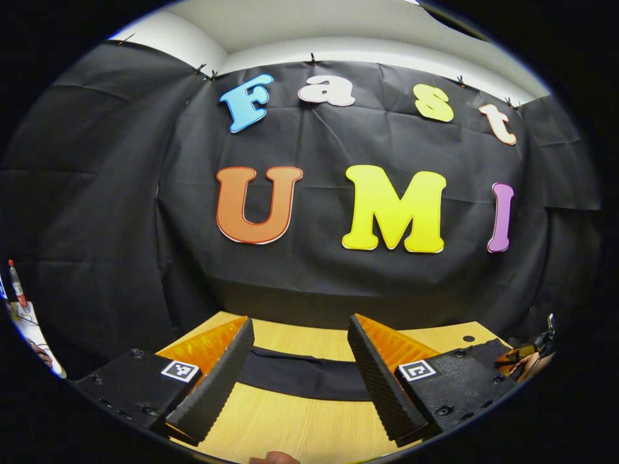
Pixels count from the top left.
Would the point at 299,380 be farther from the viewpoint than pixel 237,185? -> Nope.
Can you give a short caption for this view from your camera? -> Gripper facing colourful letters on black cloth
Who's closer to the camera, pixel 420,202 or pixel 263,129? -> pixel 420,202
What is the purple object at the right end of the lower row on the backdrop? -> It is a decorative cut-out letter I.
How much distance separates the camera from pixel 251,282? (in millimeters) -> 660
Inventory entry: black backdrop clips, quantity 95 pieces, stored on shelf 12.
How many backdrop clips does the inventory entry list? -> The entry lists 95 pieces.
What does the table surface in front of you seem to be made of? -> It seems to be made of light-coloured wood or a wood-effect laminate.
Give me the direct distance from pixel 237,185 to the point at 299,380. (in millimeters) -> 728
